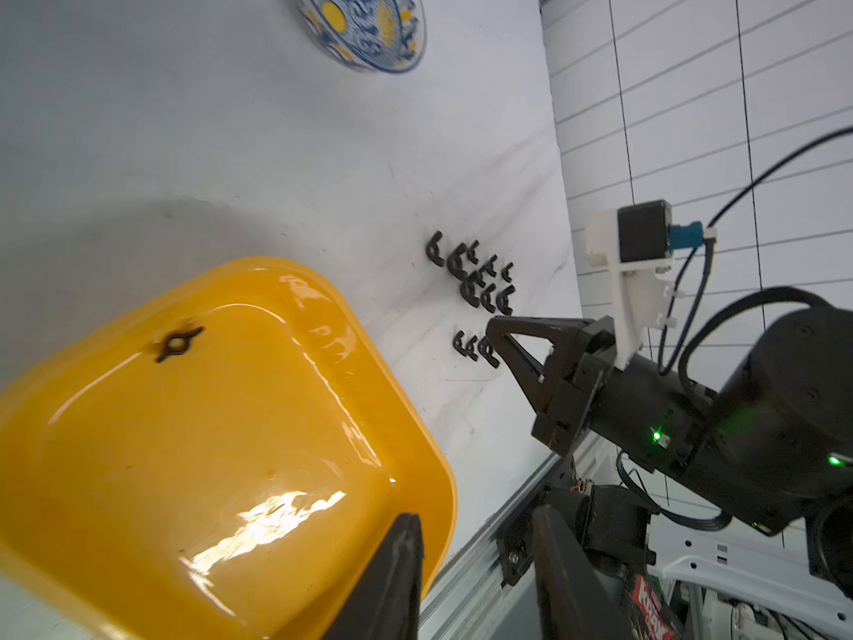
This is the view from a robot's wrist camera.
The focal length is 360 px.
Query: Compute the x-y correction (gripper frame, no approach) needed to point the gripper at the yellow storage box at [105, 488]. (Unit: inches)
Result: 7 to the left / 3 down
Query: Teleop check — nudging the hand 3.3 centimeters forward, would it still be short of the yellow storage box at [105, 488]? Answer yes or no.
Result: yes
